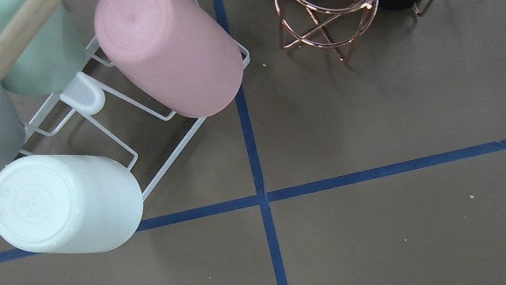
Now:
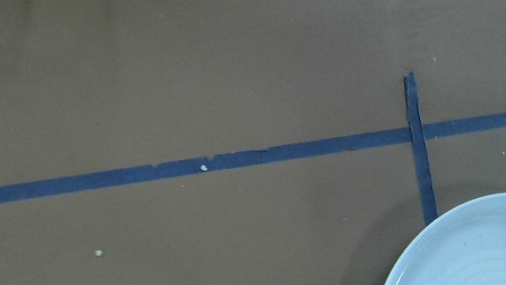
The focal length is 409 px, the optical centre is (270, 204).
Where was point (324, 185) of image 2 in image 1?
out of view
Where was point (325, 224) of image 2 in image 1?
out of view
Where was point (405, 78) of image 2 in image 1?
out of view
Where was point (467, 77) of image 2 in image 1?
out of view
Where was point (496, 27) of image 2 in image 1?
out of view
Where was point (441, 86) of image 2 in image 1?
out of view
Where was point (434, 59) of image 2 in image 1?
out of view
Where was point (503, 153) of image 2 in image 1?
out of view
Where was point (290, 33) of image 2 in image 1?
out of view
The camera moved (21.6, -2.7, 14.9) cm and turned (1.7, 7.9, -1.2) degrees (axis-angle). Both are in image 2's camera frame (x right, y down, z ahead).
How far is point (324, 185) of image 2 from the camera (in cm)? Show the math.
In image 1: out of view, so can't triangulate
Estimated depth ~ 28.7 cm
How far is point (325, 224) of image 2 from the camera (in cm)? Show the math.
In image 1: out of view, so can't triangulate
Estimated depth ~ 28.6 cm
